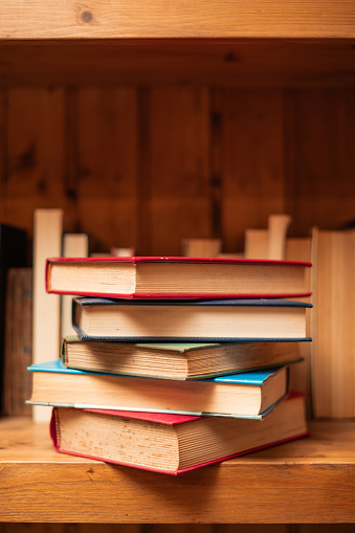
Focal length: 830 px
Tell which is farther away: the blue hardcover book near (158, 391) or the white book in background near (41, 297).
the white book in background
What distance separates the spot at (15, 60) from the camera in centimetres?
78.8 centimetres
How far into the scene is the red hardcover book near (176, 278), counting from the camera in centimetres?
65.3 centimetres
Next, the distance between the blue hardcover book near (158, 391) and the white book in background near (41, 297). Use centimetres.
18.7 centimetres
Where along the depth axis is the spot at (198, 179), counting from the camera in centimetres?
87.4 centimetres
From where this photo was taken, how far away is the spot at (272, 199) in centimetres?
87.4 centimetres
